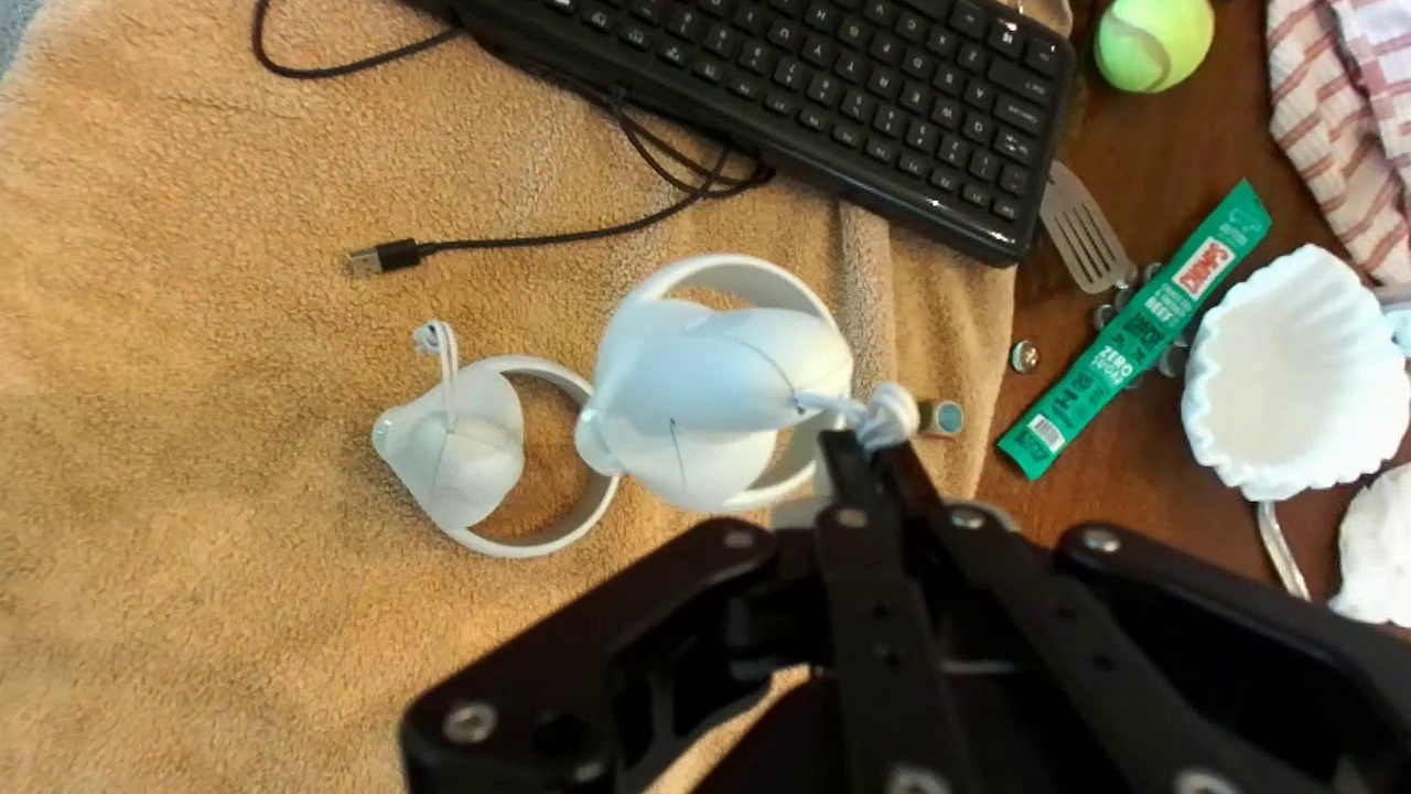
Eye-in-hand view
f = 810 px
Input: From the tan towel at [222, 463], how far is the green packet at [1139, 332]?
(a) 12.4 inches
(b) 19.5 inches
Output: (b) 19.5 inches
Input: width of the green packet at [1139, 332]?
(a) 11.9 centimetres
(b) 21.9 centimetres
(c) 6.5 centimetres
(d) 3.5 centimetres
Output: (d) 3.5 centimetres
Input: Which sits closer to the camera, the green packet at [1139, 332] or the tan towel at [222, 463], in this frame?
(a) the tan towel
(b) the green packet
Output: (a) the tan towel
